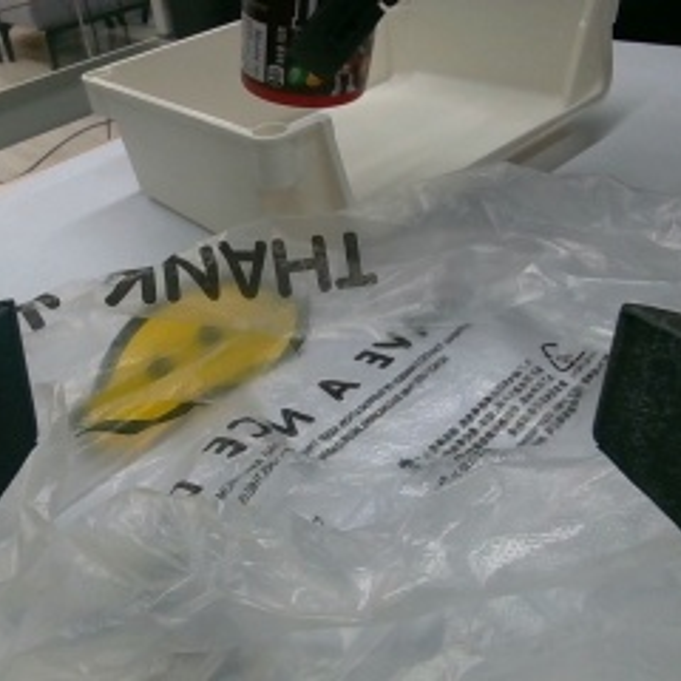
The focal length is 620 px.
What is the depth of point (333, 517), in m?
0.20
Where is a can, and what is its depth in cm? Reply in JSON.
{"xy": [279, 80], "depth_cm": 28.6}
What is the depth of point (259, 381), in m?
0.26
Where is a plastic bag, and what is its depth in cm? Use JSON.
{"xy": [319, 500], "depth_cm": 20.7}
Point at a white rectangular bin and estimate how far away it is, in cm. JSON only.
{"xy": [492, 66], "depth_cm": 45.3}
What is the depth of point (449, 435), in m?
0.23
